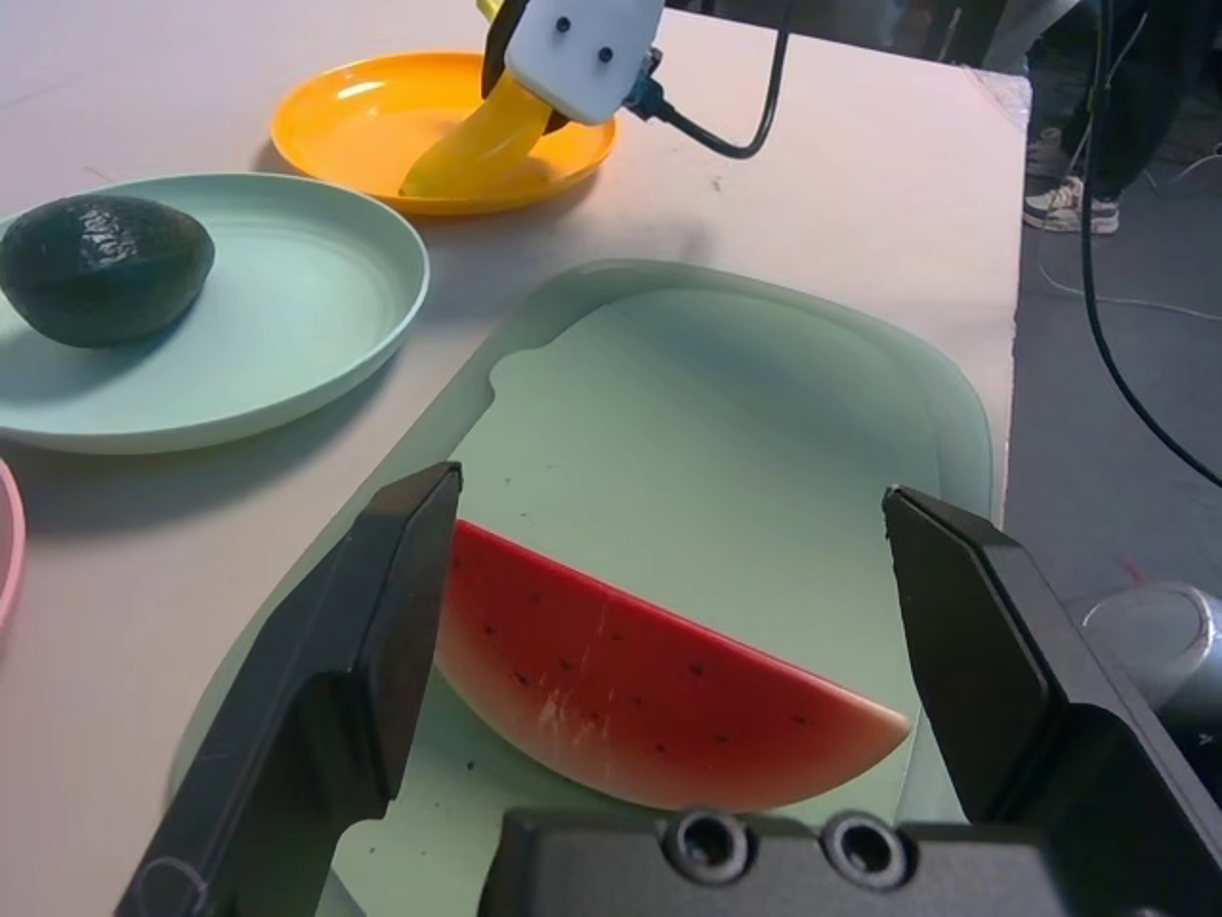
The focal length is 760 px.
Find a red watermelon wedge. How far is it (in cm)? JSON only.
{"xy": [655, 711], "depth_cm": 17.0}
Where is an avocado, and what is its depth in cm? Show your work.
Pixel: (100, 268)
Endpoints: (106, 195), (106, 346)
Apparent size = 346 − 195 = 151 px
Physical size ≈ 5.8 cm
Distance from the camera = focal length × physical size / apparent size = 760 × 5.8 / 151 = 29.2 cm
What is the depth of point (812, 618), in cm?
24.8
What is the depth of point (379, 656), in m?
0.084
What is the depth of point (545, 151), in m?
0.452
